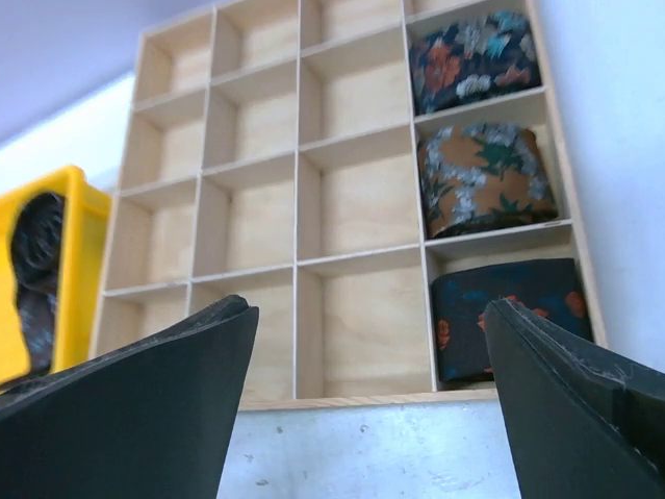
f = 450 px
Query: how far from the pale wooden compartment tray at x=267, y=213 are the gripper tips right now
Use cm. No need to be exact.
Result: around 33 centimeters
